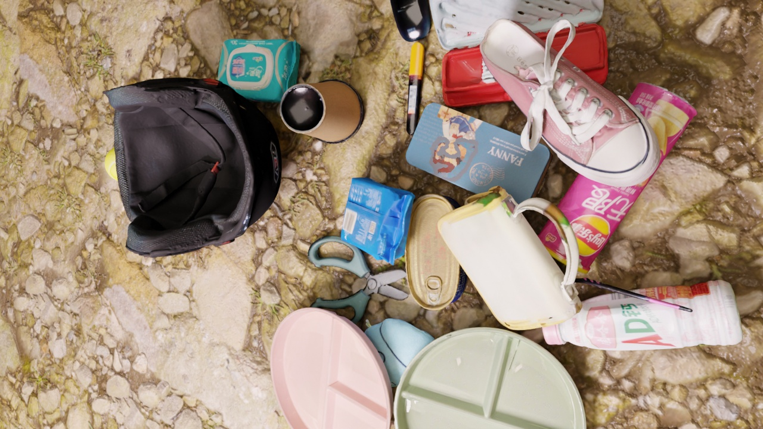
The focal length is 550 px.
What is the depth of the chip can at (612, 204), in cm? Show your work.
Edges: (672, 92), (556, 259)
Physical size across the line of sight: about 23.0 cm
Size in pixels = sqrt((672 - 556)^2 + (259 - 92)^2) = 203 px
Distance from the camera = focal length * physical size / size in pixels = 550 * 23.0 / 203 = 62.3 cm
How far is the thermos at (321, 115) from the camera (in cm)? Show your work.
Edges: (279, 111), (364, 111)
Physical size across the line of sight: about 11.6 cm
Size in pixels = 364 - 279 = 85 px
Distance from the camera = focal length * physical size / size in pixels = 550 * 11.6 / 85 = 75.1 cm
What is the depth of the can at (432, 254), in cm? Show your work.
Edges: (426, 194), (440, 309)
Physical size across the line of sight: about 15.1 cm
Size in pixels = sqrt((440 - 426)^2 + (309 - 194)^2) = 116 px
Distance from the camera = focal length * physical size / size in pixels = 550 * 15.1 / 116 = 71.6 cm
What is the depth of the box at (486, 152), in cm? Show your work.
Edges: (415, 132), (540, 182)
Physical size across the line of sight: about 16.9 cm
Size in pixels = sqrt((540 - 415)^2 + (182 - 132)^2) = 135 px
Distance from the camera = focal length * physical size / size in pixels = 550 * 16.9 / 135 = 68.9 cm
